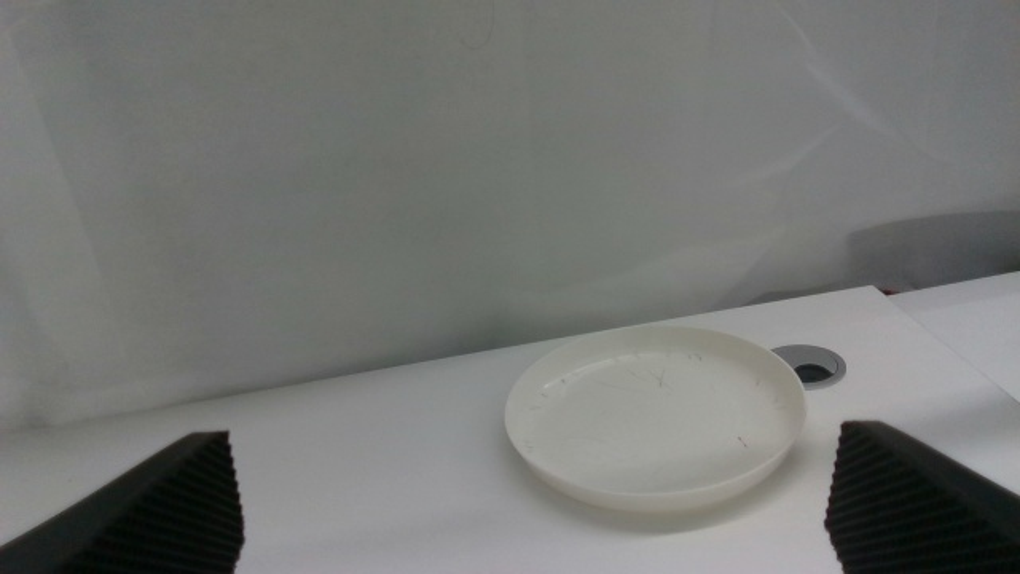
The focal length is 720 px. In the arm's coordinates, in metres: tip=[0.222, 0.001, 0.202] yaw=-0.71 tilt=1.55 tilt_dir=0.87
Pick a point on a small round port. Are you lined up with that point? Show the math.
Small round port: at (813, 365)
Spot straight below the gripper: below the image
Error right in the image ≈ 0.172 m
Error up in the image ≈ 0.337 m
Image right, in the arm's axes = (cos(yaw), sin(yaw)) = (cos(-0.71), sin(-0.71)) = (0.758, -0.652)
Image up, in the arm's axes = (-sin(yaw), cos(yaw)) = (0.652, 0.758)
Move = error right * image right + error up * image up = 0.172 * (0.758, -0.652) + 0.337 * (0.652, 0.758) = (0.350, 0.143) m
New position = tip + move = (0.222, 0.001) + (0.350, 0.143) = (0.572, 0.144) m
Distance to move = sqrt(0.350^2 + 0.143^2) = 0.378 m
Lined up (within 0.02 m)? 0.378 >= 0.02, so no
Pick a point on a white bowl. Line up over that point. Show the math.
White bowl: at (654, 410)
Spot straight below the gripper: below the image
Error right in the image ≈ 0.060 m
Error up in the image ≈ 0.303 m
Image right, in the arm's axes = (cos(yaw), sin(yaw)) = (cos(-0.71), sin(-0.71)) = (0.758, -0.652)
Image up, in the arm's axes = (-sin(yaw), cos(yaw)) = (0.652, 0.758)
Move = error right * image right + error up * image up = 0.060 * (0.758, -0.652) + 0.303 * (0.652, 0.758) = (0.243, 0.191) m
New position = tip + move = (0.222, 0.001) + (0.243, 0.191) = (0.465, 0.192) m
Distance to move = sqrt(0.243^2 + 0.191^2) = 0.309 m
Lined up to begin with (within 0.02 m)? 0.309 >= 0.02, so no
